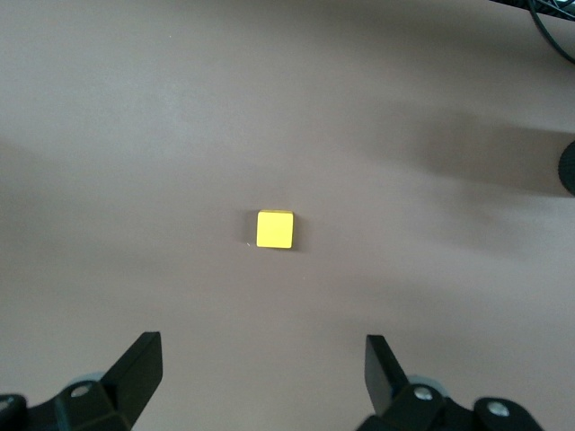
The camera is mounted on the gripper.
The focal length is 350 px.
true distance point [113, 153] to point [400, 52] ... 46 centimetres
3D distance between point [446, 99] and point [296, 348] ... 45 centimetres
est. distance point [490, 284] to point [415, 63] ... 36 centimetres
